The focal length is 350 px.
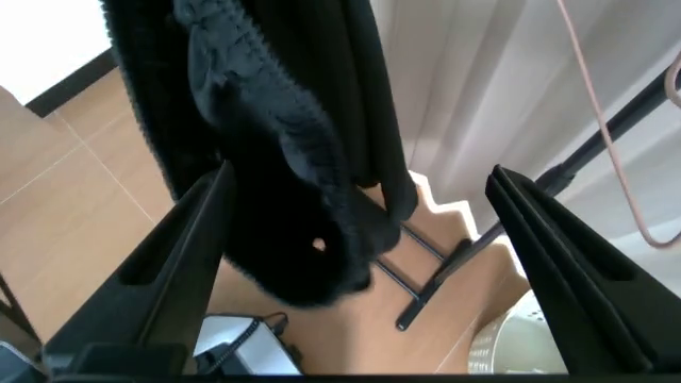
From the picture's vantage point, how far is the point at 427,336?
3.792 ft

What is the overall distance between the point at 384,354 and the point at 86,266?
1.154 meters

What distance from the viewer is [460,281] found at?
122.6 cm

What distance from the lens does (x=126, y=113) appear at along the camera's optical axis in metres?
1.595

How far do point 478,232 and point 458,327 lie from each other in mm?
341

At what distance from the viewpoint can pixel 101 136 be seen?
155.2 cm

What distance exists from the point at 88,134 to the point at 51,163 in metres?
0.191

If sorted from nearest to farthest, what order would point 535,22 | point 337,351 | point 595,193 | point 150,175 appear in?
point 535,22, point 595,193, point 337,351, point 150,175

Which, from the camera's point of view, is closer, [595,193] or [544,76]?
[544,76]

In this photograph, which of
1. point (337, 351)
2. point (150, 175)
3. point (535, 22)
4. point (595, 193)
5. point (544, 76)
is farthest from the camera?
point (150, 175)

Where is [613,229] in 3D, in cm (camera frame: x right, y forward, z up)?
(63.6, 80.2, -9.1)

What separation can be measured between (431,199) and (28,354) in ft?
3.971

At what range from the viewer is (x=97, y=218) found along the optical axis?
1.391m

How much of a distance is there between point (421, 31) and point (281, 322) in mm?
843

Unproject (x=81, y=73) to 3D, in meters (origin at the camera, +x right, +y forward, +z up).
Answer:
(-1.217, 1.621, 0.549)

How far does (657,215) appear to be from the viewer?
688mm

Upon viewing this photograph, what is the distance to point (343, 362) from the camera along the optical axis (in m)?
1.138

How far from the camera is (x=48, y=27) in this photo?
1435mm

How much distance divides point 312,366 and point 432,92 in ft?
3.060

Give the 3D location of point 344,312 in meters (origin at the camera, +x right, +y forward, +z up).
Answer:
(0.016, 1.200, -0.421)

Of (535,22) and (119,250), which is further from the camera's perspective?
(119,250)

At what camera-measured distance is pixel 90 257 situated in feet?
4.343

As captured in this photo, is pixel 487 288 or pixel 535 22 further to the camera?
pixel 487 288
